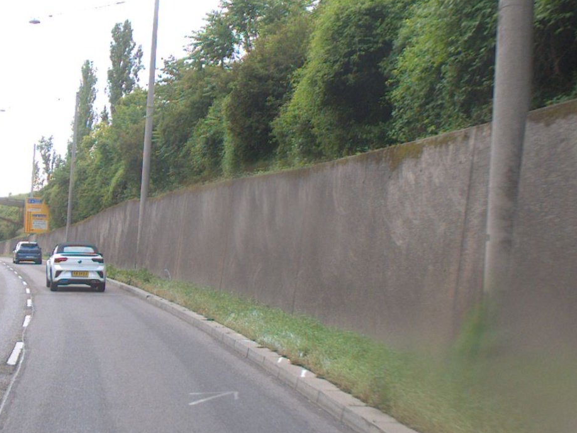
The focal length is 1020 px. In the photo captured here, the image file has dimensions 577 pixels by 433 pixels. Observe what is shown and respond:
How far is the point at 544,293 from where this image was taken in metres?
9.07

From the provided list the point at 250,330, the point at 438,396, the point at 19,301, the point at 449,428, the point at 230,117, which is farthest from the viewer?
the point at 230,117

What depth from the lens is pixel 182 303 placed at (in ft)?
79.8

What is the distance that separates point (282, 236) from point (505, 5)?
34.1 feet

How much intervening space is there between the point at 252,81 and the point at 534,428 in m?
22.6

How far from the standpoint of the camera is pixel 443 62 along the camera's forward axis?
15.1 meters

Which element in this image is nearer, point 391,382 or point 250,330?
point 391,382

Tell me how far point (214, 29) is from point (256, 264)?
15081mm

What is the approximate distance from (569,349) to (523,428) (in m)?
1.70

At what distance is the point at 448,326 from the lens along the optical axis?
11.1 m

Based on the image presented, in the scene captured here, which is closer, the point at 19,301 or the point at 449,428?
the point at 449,428

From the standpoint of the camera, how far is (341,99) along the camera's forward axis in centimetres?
2173

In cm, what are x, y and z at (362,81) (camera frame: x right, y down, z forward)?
(130, -231, 1857)

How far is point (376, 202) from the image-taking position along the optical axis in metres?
14.5

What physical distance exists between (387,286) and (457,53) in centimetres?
330

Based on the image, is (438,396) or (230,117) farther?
(230,117)

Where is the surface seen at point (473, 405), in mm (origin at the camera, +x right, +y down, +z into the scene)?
(1407, 1383, 7951)

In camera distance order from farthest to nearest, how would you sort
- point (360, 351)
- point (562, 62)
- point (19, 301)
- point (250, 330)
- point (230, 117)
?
point (230, 117)
point (19, 301)
point (250, 330)
point (562, 62)
point (360, 351)

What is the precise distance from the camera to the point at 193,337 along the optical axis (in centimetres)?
1672

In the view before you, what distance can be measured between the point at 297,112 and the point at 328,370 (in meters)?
13.3

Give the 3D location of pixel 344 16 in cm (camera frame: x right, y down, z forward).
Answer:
(95, -331, 1797)

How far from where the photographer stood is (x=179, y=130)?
135 feet

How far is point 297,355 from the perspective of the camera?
1269cm
